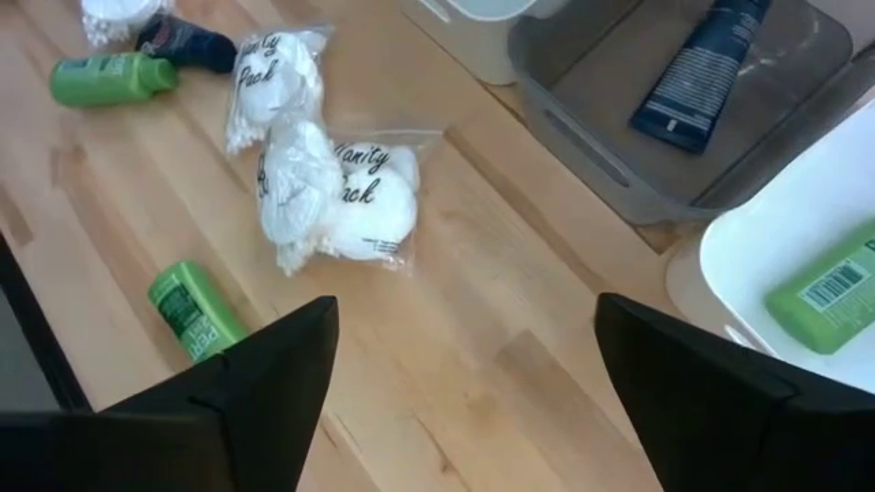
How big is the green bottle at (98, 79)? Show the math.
Actual span ≈ 9.8 cm
Edge pixels: (49, 83), (175, 74)
Span in pixels = √((175 − 49)² + (83 − 74)²) = 126 px
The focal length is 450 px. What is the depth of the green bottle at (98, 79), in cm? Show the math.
Distance from the camera = focal length × actual span ÷ span in pixels = 450 × 9.8 ÷ 126 = 35.0 cm
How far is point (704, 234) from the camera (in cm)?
19.0
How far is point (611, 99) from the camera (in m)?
0.290
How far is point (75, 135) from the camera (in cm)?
37.3
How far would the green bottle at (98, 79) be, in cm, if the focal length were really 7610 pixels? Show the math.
Distance from the camera = focal length × actual span ÷ span in pixels = 7610 × 9.8 ÷ 126 = 591.9 cm
